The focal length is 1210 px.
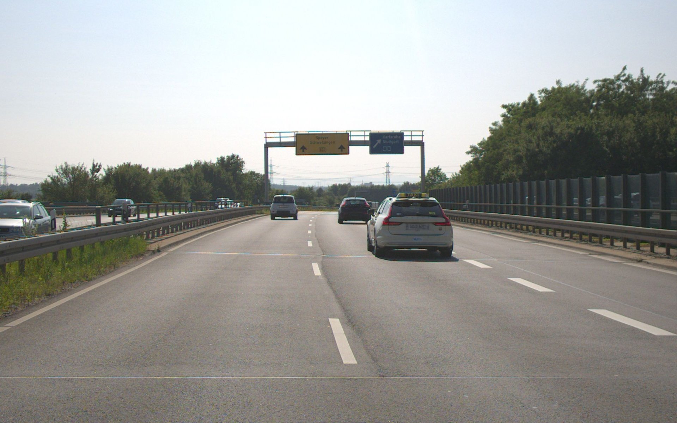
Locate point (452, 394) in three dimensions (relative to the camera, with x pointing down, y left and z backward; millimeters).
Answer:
(1432, -896, -9279)

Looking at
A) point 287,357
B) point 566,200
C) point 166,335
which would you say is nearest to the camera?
point 287,357

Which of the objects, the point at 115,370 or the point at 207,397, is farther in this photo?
the point at 115,370

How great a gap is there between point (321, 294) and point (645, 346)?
6.79 m

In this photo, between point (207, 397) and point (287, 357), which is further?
point (287, 357)

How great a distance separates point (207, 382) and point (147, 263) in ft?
53.4

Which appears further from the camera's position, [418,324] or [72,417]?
[418,324]

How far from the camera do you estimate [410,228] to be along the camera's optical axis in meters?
27.5

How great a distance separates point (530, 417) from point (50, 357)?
193 inches

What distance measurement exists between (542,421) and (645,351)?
170 inches

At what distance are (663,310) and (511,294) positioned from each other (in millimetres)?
2859

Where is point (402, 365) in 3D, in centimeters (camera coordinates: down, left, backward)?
(141, -59, -1084)

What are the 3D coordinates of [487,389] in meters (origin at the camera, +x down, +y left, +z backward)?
(1.43, -1.19, -9.52)

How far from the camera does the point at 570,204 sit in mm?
46719

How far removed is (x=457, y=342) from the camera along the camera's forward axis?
12.7 m

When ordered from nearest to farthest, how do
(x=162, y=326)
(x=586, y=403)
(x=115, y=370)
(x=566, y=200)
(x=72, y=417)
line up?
1. (x=72, y=417)
2. (x=586, y=403)
3. (x=115, y=370)
4. (x=162, y=326)
5. (x=566, y=200)

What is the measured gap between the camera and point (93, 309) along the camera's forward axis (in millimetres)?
15634

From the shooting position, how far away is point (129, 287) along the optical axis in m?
19.4

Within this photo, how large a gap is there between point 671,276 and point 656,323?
9005 mm

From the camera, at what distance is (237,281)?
2064 centimetres

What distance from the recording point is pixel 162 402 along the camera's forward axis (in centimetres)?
891

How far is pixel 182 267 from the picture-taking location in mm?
24624

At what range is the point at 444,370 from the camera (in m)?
10.5
